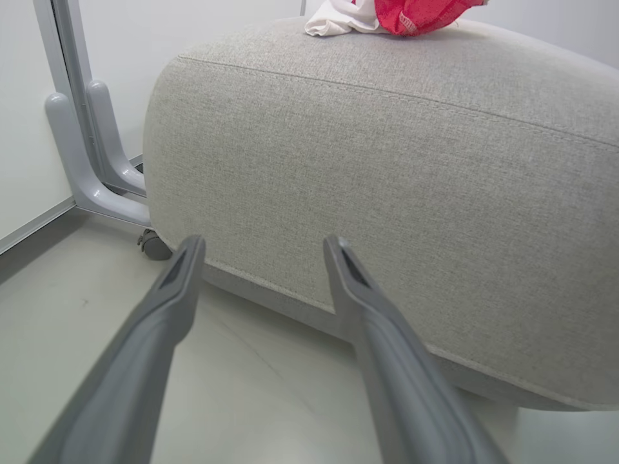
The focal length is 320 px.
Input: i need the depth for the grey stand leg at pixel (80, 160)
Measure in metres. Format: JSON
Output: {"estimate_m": 0.47}
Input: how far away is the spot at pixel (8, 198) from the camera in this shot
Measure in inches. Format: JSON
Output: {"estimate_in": 15}
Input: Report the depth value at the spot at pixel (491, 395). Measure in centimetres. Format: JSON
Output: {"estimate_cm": 35}
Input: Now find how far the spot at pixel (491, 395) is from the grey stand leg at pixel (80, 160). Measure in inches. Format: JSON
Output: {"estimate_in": 25}
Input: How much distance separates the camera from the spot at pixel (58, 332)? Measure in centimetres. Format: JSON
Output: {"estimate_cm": 39}
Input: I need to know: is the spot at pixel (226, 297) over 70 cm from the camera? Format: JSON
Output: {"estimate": false}
